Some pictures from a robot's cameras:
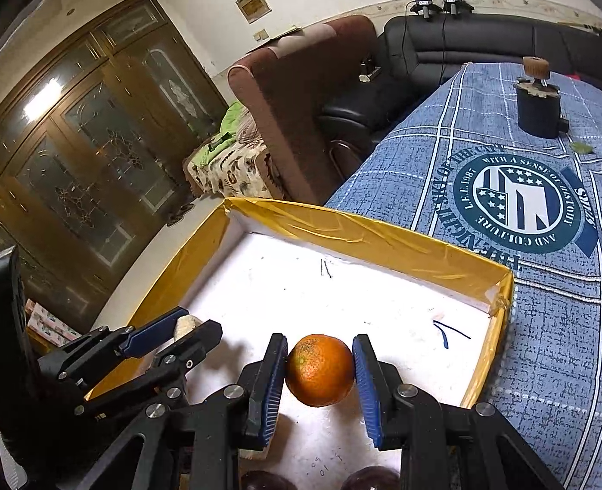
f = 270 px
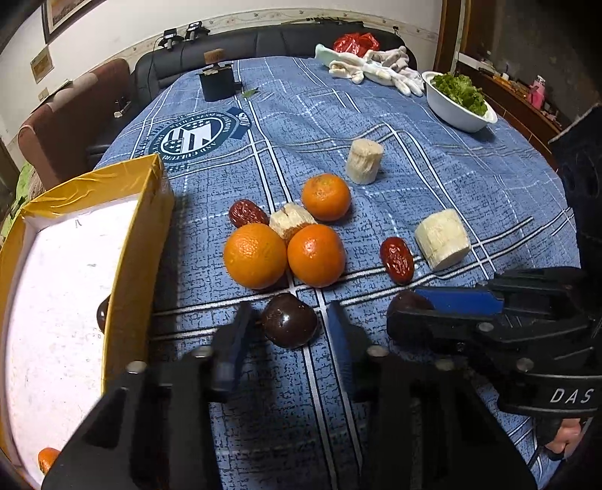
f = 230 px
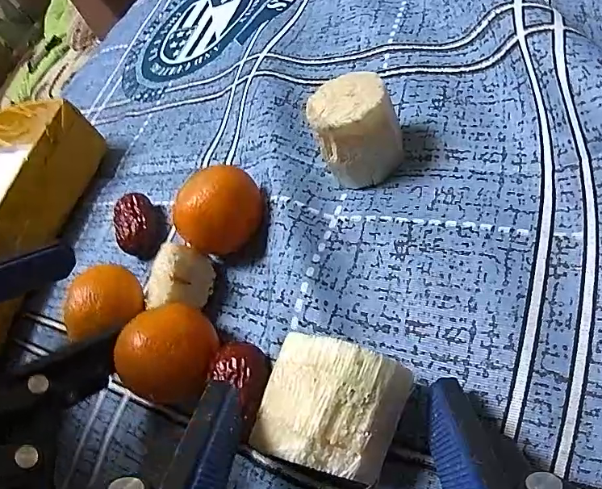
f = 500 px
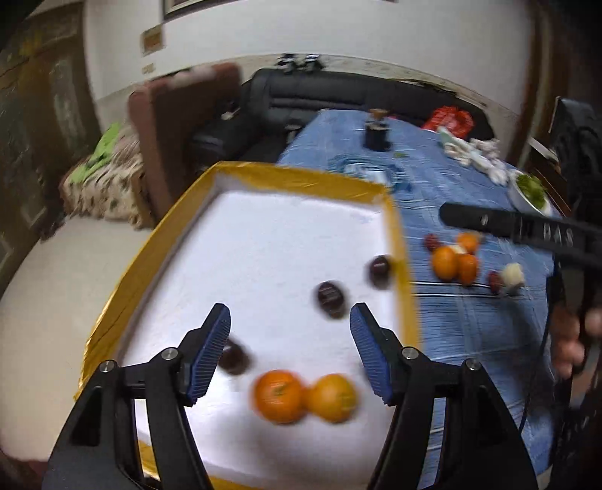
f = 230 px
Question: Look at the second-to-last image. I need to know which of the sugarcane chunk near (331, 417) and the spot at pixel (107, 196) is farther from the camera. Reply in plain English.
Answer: The spot at pixel (107, 196) is deeper.

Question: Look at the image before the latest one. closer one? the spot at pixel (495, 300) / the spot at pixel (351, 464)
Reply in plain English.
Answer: The spot at pixel (351, 464) is nearer.

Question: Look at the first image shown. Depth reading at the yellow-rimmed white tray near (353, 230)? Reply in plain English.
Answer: Roughly 0.160 metres from the viewpoint.

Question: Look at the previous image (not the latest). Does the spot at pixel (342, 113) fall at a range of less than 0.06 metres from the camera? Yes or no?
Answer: No

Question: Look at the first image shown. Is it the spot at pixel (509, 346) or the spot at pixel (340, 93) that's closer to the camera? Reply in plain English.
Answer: The spot at pixel (509, 346) is nearer the lens.

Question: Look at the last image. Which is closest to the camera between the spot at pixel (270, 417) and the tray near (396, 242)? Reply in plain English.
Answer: The spot at pixel (270, 417), I think.

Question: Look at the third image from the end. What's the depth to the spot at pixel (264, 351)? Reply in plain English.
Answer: Approximately 0.116 metres.

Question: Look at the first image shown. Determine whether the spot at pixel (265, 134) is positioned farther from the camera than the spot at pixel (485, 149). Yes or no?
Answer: Yes

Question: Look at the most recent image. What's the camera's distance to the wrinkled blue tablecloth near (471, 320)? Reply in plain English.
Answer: About 0.192 metres.

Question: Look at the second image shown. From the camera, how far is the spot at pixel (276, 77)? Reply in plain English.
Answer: 0.374 metres from the camera.

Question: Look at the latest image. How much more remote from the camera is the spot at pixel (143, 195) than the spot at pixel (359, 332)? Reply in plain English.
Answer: Roughly 1.071 metres.

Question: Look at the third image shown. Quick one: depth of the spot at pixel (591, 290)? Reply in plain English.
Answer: 0.114 metres or so.

